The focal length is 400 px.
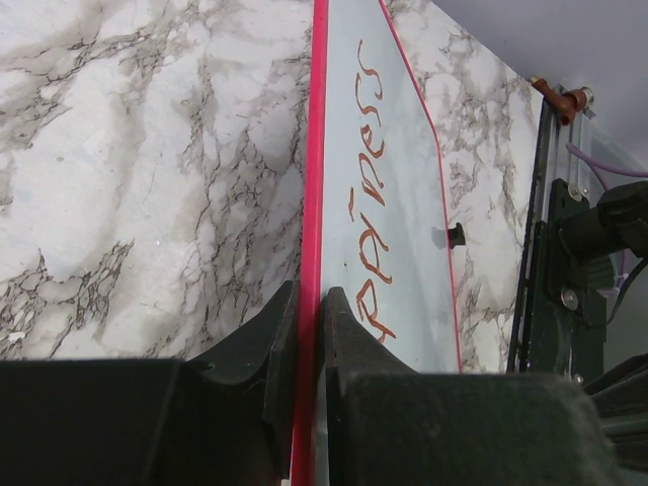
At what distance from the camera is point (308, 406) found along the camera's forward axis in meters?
0.116

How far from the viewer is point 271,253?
13.56 inches

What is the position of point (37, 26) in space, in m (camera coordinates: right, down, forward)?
(-0.235, -0.180, 0.319)

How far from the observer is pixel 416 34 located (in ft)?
1.814

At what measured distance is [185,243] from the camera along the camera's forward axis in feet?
1.032

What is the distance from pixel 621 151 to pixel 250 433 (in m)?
0.861

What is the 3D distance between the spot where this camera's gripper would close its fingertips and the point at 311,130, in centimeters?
7.0

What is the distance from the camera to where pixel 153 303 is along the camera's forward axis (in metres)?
0.290

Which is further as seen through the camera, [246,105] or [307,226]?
[246,105]

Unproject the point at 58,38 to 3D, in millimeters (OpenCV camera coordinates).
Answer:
(-221, -172, 324)

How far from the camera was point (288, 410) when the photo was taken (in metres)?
0.108

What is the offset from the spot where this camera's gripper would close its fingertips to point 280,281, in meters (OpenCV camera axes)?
(-0.033, 0.010, 0.190)

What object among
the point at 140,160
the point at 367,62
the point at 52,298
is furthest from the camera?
the point at 140,160

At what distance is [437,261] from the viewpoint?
1.133 feet

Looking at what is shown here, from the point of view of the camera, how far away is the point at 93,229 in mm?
288

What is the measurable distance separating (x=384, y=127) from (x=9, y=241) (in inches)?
10.24

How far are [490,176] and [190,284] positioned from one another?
403 millimetres

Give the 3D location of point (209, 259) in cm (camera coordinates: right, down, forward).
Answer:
(-9.4, 1.0, 31.8)

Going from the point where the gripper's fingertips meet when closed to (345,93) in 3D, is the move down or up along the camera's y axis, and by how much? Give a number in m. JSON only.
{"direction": "up", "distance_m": 0.097}

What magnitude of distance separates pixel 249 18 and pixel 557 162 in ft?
1.602

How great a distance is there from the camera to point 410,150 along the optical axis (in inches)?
12.40

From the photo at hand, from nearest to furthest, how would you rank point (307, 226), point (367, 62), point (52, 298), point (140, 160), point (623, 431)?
point (307, 226)
point (623, 431)
point (367, 62)
point (52, 298)
point (140, 160)

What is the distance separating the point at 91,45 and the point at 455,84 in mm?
443

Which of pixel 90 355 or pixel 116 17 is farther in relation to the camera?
pixel 116 17

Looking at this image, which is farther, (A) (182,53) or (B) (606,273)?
(B) (606,273)

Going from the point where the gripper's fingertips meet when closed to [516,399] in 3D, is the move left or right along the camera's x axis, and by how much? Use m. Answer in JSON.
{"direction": "right", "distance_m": 0.022}

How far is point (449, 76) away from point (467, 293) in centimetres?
31.6
